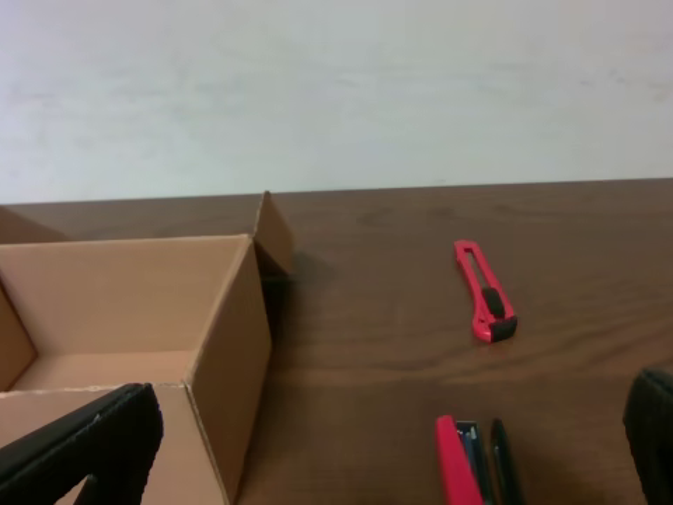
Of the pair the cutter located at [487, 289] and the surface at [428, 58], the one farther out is the surface at [428, 58].
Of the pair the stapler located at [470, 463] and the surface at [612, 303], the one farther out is the surface at [612, 303].
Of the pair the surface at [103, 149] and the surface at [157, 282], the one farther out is the surface at [103, 149].
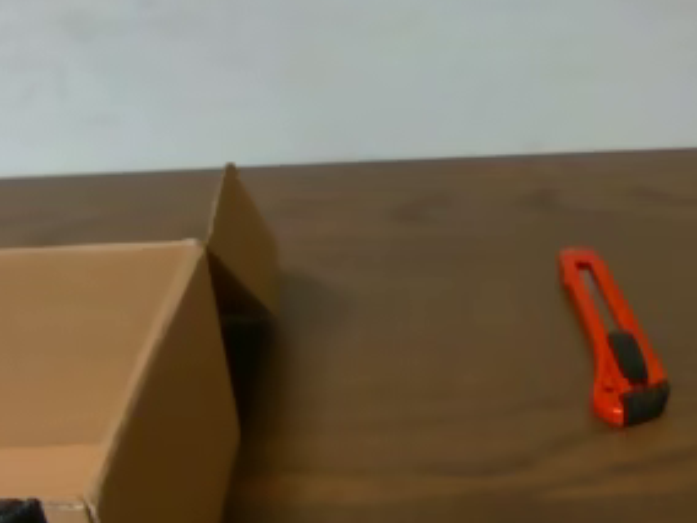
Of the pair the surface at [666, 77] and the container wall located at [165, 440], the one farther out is the surface at [666, 77].
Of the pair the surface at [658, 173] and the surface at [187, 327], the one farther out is the surface at [658, 173].
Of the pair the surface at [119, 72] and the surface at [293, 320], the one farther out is the surface at [119, 72].
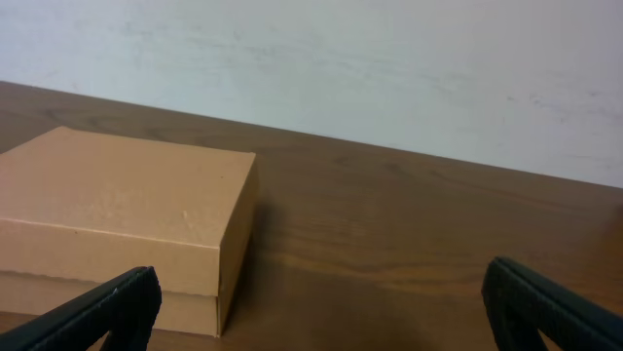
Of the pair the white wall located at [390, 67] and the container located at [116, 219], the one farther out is the white wall.
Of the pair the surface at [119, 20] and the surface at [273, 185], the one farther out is the surface at [119, 20].
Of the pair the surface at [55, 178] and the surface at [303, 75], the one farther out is the surface at [303, 75].
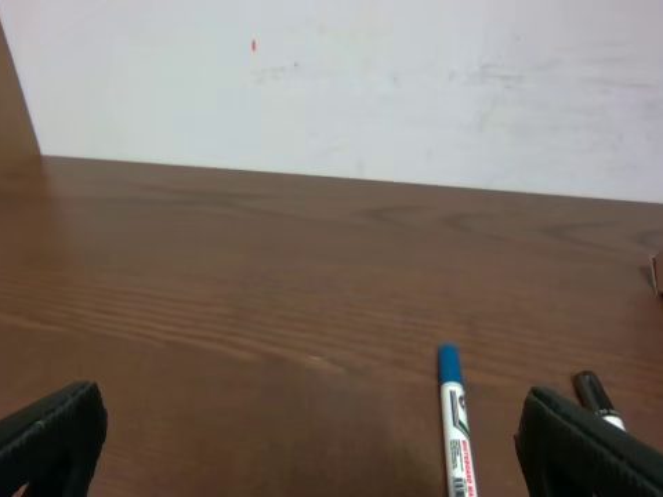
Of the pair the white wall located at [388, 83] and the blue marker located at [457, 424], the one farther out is the white wall.
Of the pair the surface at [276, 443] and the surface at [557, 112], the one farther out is the surface at [557, 112].
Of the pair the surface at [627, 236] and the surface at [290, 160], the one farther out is the surface at [290, 160].
